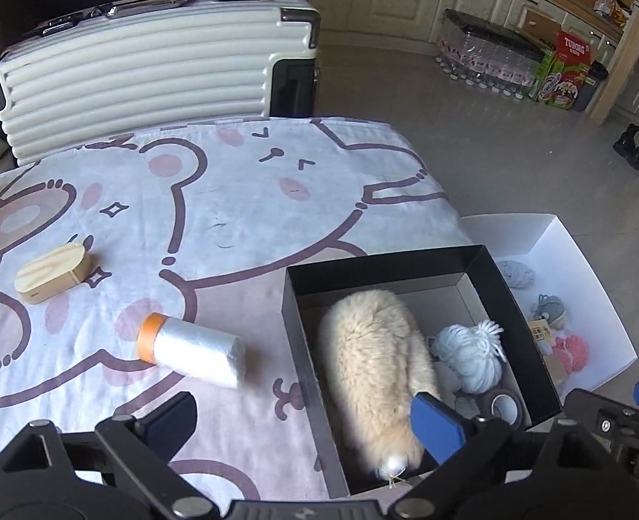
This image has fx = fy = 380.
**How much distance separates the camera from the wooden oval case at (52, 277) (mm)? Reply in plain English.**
Estimated at 310 mm.

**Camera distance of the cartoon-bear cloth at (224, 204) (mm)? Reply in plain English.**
It's 420 mm away.

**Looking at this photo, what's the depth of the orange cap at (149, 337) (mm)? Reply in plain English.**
The depth is 267 mm.

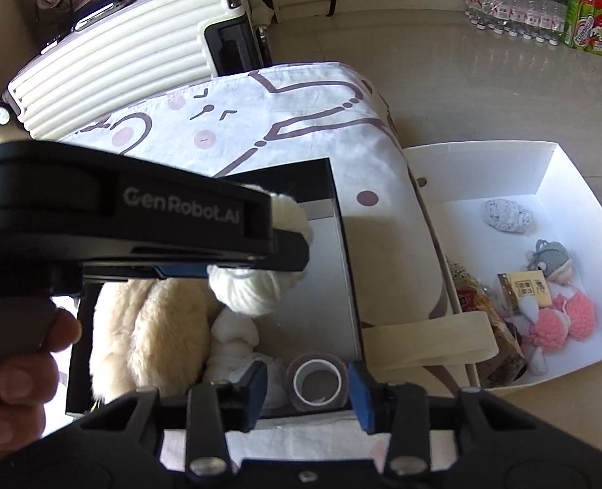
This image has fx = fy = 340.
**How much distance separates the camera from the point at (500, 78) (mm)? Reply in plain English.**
Estimated at 739 mm.

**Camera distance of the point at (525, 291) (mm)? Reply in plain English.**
It's 368 mm away.

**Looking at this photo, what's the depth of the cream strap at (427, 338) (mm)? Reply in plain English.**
The depth is 227 mm.

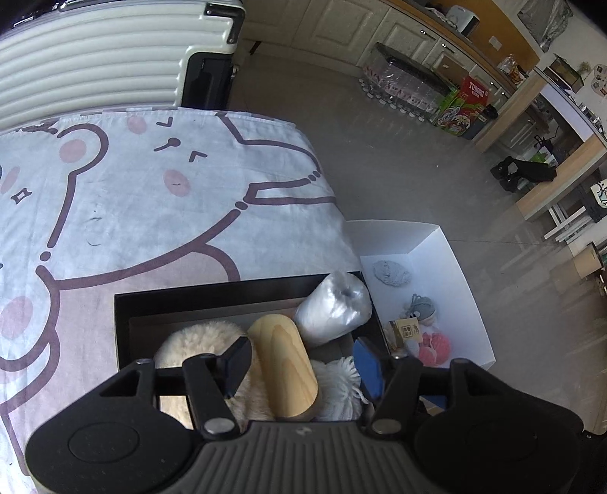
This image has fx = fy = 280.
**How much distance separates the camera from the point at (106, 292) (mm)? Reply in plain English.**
Estimated at 210 mm.

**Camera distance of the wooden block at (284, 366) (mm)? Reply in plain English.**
It's 195 mm away.

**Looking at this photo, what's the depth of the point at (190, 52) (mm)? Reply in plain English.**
The depth is 279 mm.

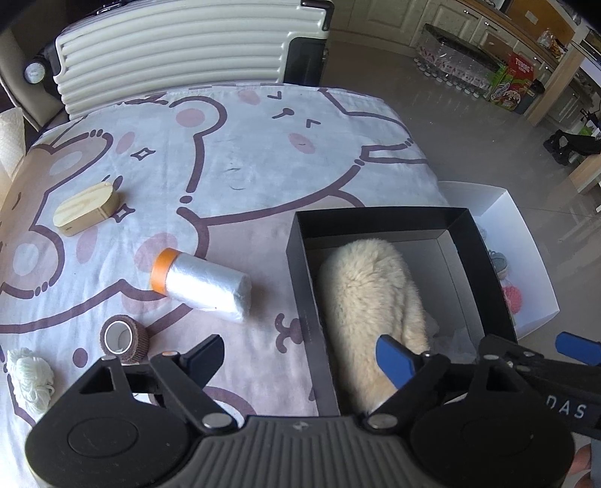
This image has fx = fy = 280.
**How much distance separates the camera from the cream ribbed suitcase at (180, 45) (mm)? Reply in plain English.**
Estimated at 300 mm.

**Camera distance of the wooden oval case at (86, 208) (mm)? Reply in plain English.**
It's 245 mm away.

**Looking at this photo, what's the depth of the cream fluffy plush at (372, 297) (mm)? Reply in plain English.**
The depth is 195 mm.

